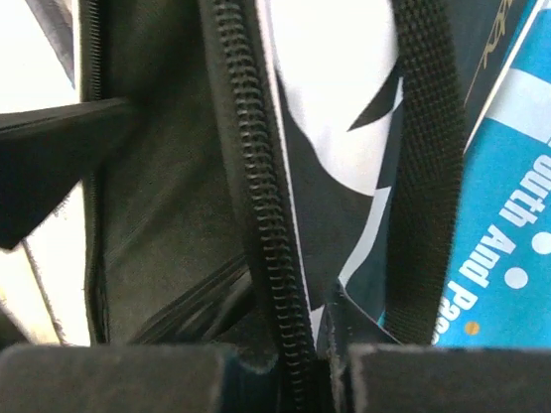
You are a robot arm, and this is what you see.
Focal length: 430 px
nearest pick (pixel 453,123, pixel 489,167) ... Pixel 453,123
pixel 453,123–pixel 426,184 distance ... 20 mm
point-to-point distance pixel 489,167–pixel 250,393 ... 213 mm
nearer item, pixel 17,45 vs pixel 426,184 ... Pixel 426,184
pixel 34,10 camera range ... 356 mm
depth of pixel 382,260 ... 145 mm
